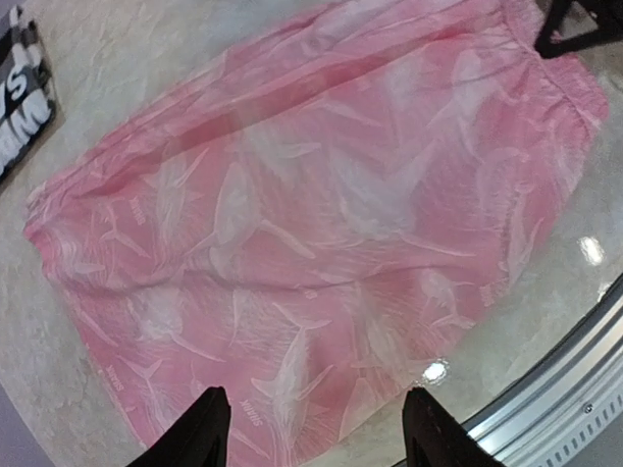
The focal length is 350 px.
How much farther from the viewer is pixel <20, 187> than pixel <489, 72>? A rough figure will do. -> 6 centimetres
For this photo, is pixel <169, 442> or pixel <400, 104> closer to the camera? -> pixel <169, 442>
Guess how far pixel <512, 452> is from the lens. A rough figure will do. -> 25 centimetres
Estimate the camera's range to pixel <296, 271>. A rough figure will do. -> 26 centimetres
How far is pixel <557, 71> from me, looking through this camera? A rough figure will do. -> 21 centimetres
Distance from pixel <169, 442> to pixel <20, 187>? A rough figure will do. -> 37 centimetres
